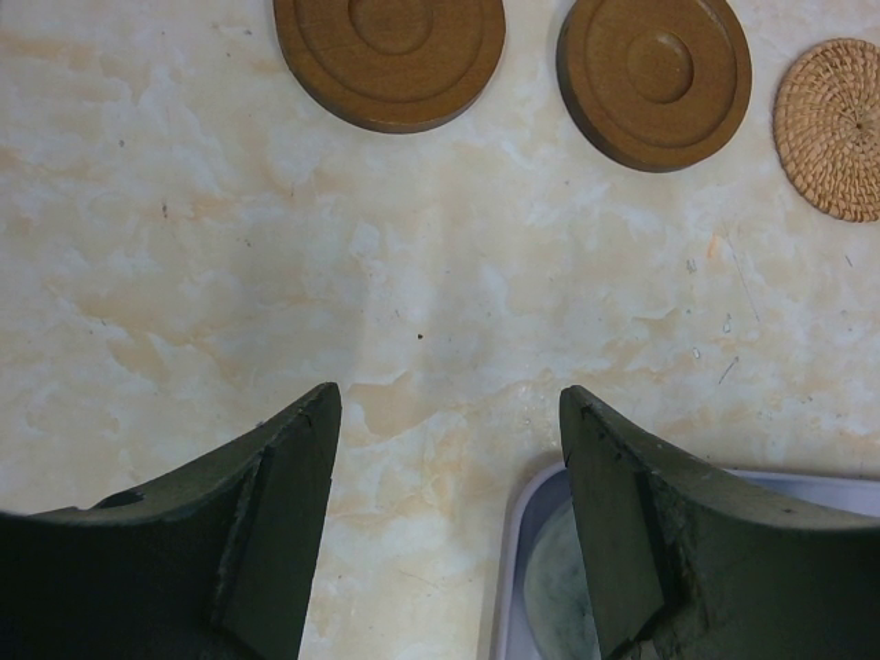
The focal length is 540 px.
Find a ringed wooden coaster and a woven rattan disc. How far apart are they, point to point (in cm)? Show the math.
Ringed wooden coaster: pixel (392, 65), depth ≈ 25.3 cm
Woven rattan disc: pixel (827, 117), depth ≈ 30.5 cm
Gap in the image plane ≈ 24.4 cm
Depth gap = 30.5 - 25.3 = 5.2 cm
Total distance = sqrt(gap in the image plane^2 + depth gap^2) = sqrt(24.4^2 + 5.2^2) = 24.9 cm
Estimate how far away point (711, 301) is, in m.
0.29
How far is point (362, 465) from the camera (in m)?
0.25
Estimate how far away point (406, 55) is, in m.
0.26
